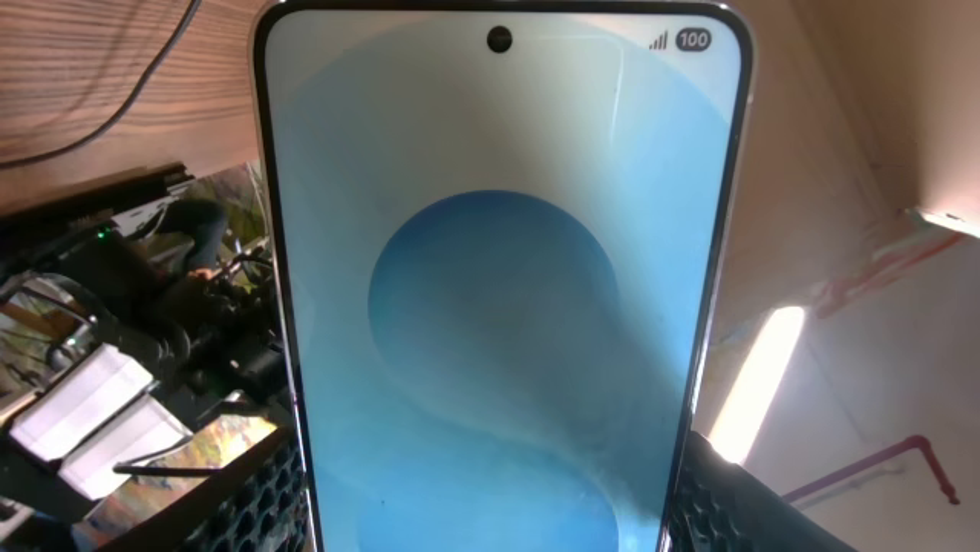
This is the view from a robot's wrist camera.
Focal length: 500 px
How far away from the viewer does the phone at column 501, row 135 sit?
0.07 metres
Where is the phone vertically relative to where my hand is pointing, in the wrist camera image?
0.06 metres up
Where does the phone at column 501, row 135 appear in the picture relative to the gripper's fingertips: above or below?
above
